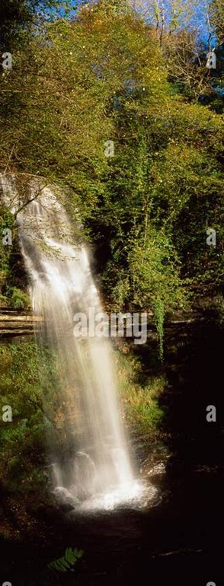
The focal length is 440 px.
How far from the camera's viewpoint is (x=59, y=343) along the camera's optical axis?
1145cm

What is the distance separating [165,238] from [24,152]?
4.47 meters

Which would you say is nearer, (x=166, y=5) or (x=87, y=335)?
(x=87, y=335)

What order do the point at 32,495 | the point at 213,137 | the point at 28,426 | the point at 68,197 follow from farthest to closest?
the point at 213,137, the point at 68,197, the point at 28,426, the point at 32,495

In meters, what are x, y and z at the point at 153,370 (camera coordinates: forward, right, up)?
(12.70, 1.22, -2.30)

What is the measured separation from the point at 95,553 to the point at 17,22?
9373mm

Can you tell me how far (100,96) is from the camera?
13583 millimetres

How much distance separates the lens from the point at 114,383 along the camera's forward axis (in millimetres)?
12090

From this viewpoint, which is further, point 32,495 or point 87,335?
point 87,335

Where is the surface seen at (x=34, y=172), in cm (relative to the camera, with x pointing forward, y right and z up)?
(1146, -192, 292)

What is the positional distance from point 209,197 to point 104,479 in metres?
8.75

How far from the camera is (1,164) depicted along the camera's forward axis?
1086 cm

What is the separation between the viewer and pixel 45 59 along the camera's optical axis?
10965mm

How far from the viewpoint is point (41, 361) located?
37.5ft

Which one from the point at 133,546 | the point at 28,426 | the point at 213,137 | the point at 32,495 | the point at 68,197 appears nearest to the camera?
the point at 133,546

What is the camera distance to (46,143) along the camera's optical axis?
438 inches

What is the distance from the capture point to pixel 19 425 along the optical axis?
403 inches

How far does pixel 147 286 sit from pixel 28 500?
6218 mm

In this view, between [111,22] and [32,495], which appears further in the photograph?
[111,22]

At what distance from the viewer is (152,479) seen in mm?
9742

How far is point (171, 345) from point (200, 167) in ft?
18.0

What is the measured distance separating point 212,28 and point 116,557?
78.3ft

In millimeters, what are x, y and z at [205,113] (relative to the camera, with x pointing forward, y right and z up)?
(16295, 3223, 6103)
